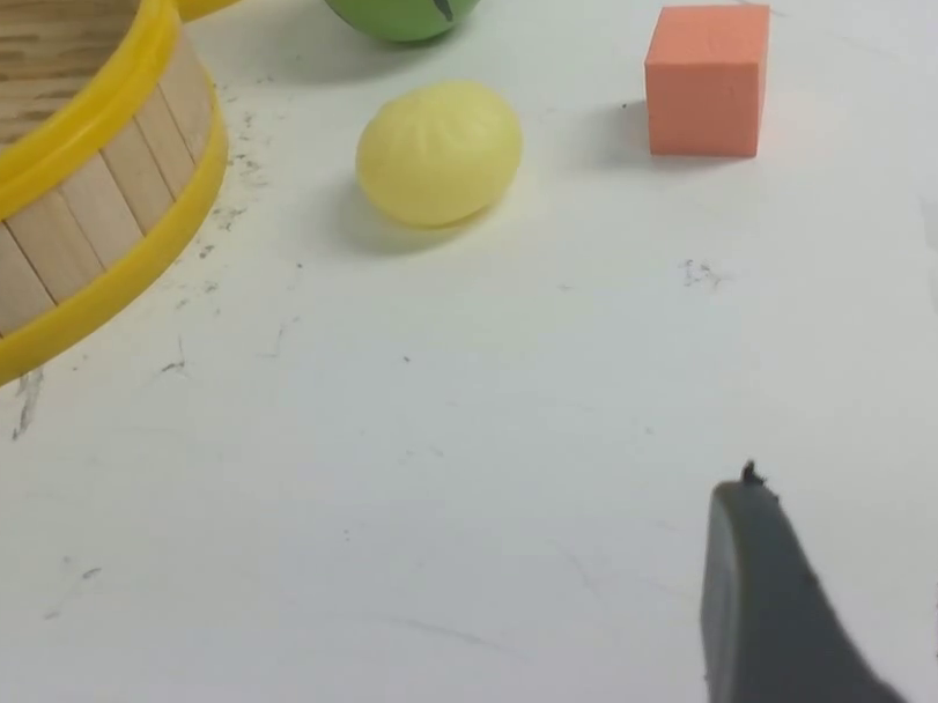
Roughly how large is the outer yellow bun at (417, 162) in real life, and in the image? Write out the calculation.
Physical size ≈ 5.2 cm
Edge pixels: (361, 185), (518, 123)
Size in pixels = sqrt((518 - 361)^2 + (185 - 123)^2) = 169 px
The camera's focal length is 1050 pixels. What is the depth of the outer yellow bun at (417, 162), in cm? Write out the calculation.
Depth = focal length * physical size / size in pixels = 1050 * 5.2 / 169 = 32.3 cm
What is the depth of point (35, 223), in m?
0.306
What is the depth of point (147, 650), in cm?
24.9
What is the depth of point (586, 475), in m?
0.255
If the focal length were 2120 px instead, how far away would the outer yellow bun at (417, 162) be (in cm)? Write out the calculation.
Depth = focal length * physical size / size in pixels = 2120 * 5.2 / 169 = 65.2 cm
